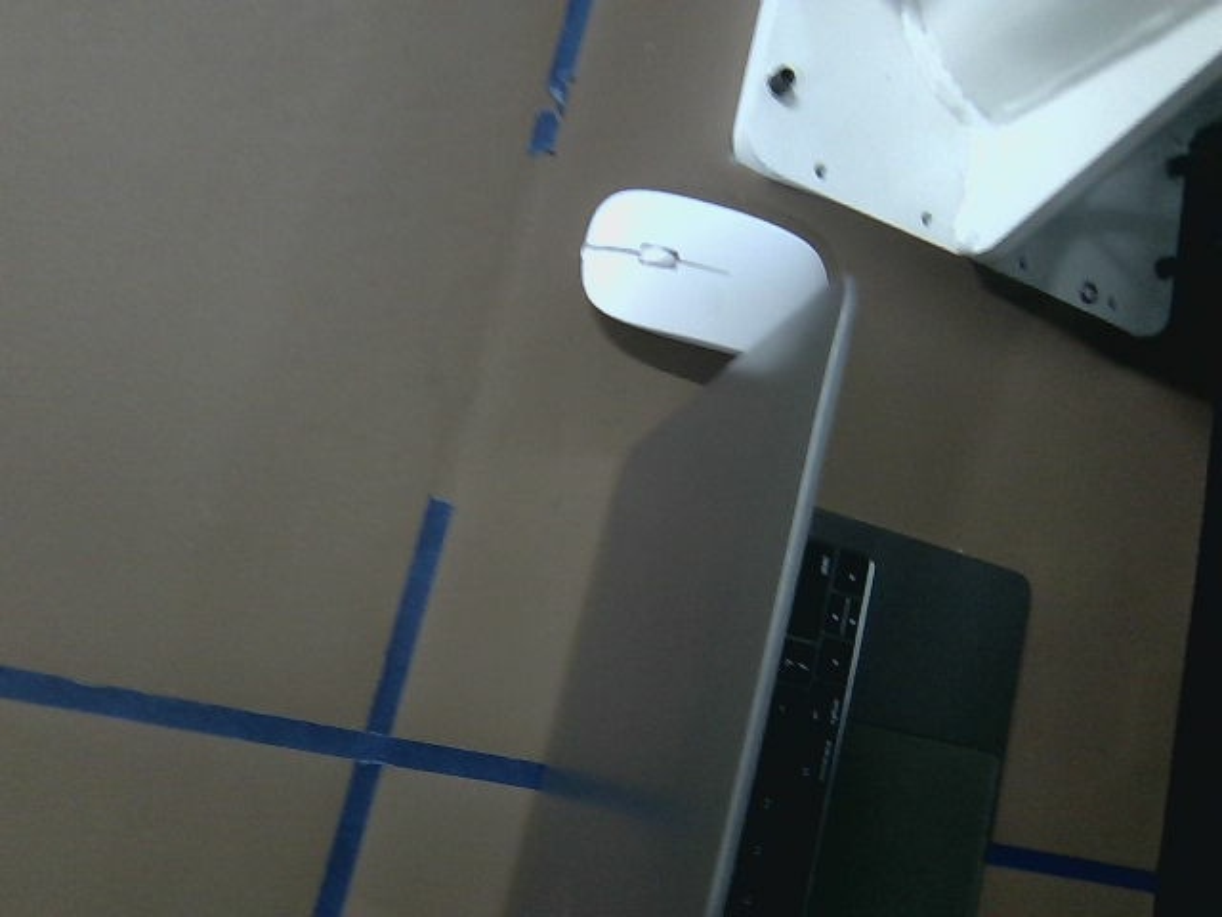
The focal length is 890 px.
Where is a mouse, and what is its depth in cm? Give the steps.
Location: (697, 272)
Endpoints: (683, 339), (721, 206)
Size in pixels = sqrt((721 - 683)**2 + (339 - 206)**2) = 138 px
True size ~ 5.9 cm
Depth = focal length * true size / size in pixels = 890 * 5.9 / 138 = 38.1 cm
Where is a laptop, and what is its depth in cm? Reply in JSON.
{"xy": [783, 717], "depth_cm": 34.8}
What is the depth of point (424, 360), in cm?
33.5
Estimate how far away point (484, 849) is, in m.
0.325
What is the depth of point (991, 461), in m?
0.422
